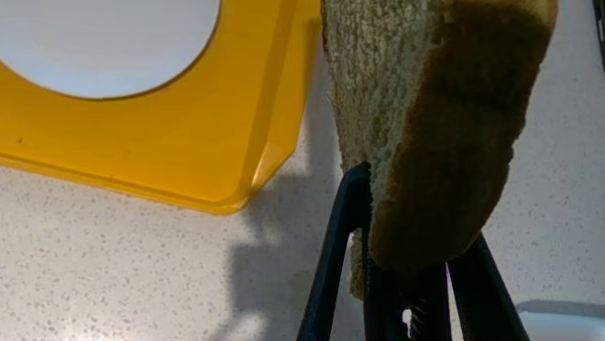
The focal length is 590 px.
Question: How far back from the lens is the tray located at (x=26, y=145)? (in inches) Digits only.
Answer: 19.1

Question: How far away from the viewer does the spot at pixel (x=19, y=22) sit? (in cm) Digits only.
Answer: 48.9

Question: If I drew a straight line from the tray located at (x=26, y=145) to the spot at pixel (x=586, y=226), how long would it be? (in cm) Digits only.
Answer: 50.9

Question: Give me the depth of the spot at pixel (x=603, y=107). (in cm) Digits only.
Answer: 60.3

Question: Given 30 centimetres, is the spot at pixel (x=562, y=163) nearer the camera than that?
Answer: No

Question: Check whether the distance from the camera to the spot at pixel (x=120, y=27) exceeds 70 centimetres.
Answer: No

